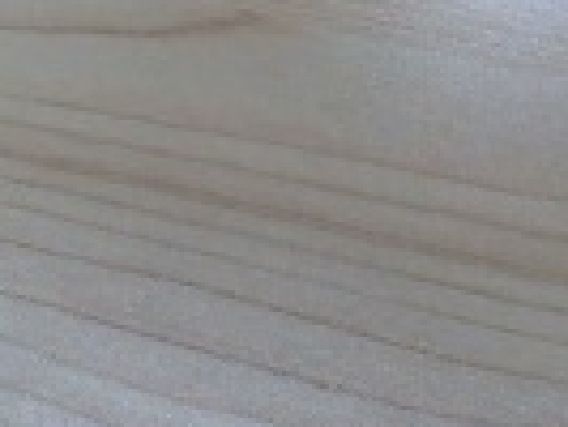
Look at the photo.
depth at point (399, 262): 11 centimeters
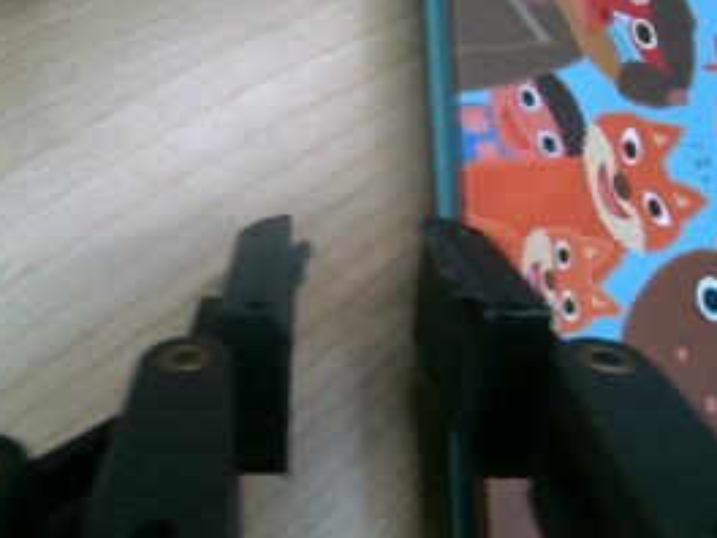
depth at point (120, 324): 10 centimeters
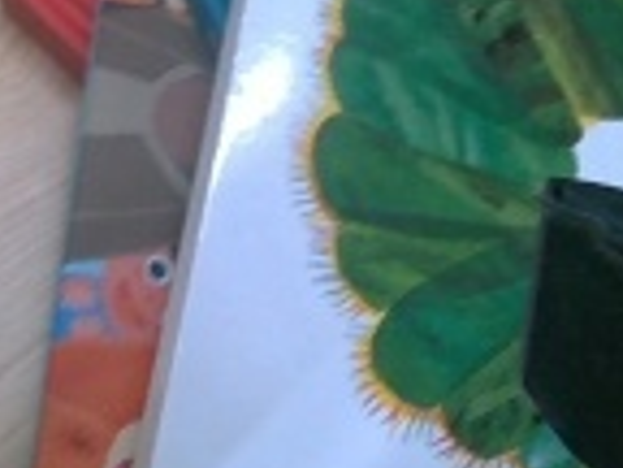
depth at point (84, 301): 15 centimeters
